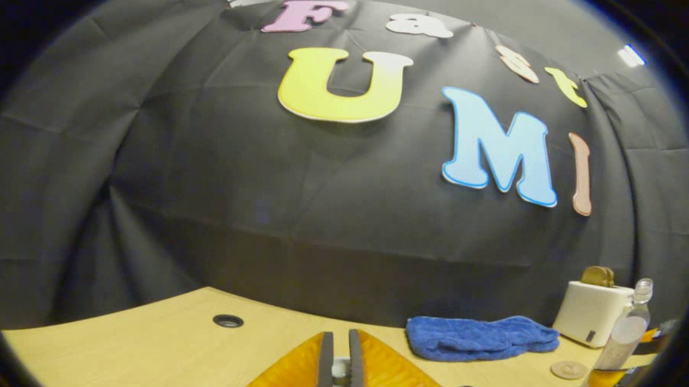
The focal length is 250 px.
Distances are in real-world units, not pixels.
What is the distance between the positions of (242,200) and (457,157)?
0.515 meters

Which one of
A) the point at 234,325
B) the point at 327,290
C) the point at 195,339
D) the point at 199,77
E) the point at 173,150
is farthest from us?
the point at 199,77

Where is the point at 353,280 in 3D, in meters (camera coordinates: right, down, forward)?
(0.020, 0.212, 0.493)

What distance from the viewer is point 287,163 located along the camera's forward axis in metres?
0.538

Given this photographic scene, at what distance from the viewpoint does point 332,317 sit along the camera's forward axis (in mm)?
486

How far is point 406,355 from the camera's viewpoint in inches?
13.10

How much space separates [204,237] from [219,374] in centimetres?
38.8

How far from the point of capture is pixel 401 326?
0.475m

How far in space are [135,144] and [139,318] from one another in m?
0.583

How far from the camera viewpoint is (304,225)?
0.512 meters

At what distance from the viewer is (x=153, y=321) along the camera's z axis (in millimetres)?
252

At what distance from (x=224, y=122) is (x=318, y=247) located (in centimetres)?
43.0

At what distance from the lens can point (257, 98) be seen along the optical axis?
572 millimetres

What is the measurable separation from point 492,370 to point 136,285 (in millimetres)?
852

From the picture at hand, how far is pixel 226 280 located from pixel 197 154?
368 mm

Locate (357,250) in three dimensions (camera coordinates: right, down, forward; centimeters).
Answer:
(2.9, 13.5, 50.2)

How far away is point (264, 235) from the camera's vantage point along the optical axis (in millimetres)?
508

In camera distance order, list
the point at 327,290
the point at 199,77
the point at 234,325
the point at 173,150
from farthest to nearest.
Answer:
the point at 199,77 > the point at 173,150 > the point at 327,290 > the point at 234,325

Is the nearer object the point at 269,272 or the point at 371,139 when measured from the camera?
the point at 269,272

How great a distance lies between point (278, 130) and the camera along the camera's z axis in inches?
21.79

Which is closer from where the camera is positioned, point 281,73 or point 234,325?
point 234,325

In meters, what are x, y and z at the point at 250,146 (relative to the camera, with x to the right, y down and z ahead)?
(-0.220, -0.131, 0.544)
